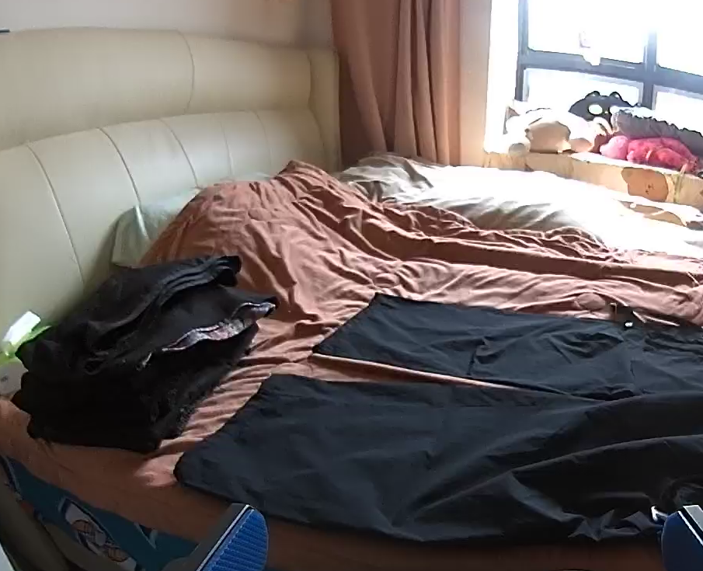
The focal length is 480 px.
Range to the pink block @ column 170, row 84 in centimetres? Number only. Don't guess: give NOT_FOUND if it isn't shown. NOT_FOUND
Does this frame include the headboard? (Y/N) Y
